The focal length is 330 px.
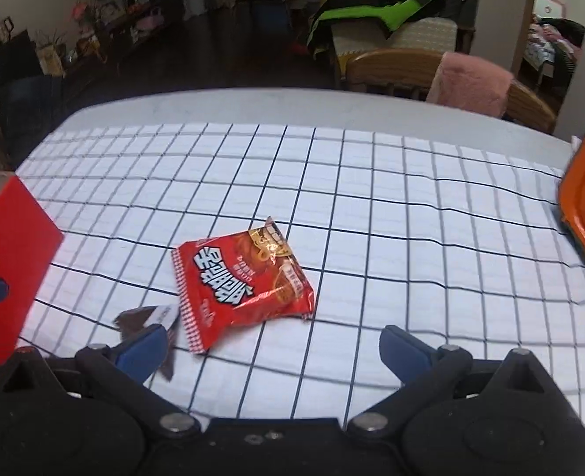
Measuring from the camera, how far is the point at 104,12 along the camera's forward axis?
230.9 centimetres

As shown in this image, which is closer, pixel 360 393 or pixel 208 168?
pixel 360 393

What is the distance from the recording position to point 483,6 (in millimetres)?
1236

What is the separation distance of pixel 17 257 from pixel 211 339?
0.745 ft

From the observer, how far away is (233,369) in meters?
0.230

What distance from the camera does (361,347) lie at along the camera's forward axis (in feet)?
0.778

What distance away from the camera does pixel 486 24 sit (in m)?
1.312

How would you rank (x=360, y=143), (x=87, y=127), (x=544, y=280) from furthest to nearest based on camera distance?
(x=87, y=127)
(x=360, y=143)
(x=544, y=280)

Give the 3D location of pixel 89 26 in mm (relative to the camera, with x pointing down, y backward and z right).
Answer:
(-1979, -2116, -1815)

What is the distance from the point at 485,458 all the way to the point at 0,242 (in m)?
0.366

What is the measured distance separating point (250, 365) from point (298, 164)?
0.745 ft

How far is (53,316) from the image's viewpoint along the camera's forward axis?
259mm

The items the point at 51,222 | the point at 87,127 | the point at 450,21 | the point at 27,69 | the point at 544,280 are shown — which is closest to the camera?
the point at 544,280

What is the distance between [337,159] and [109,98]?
2513 millimetres

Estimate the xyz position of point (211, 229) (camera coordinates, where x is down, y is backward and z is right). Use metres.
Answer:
(-0.009, -0.316, -0.079)

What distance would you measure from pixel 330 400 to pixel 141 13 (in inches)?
151.34

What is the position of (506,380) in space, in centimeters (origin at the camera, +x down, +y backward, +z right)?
(3.5, -6.5, 5.6)

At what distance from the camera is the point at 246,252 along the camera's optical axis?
0.838 feet

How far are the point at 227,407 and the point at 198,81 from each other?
7.642 feet

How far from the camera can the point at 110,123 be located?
47.4cm

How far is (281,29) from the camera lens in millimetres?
2763

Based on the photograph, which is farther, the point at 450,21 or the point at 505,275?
the point at 450,21
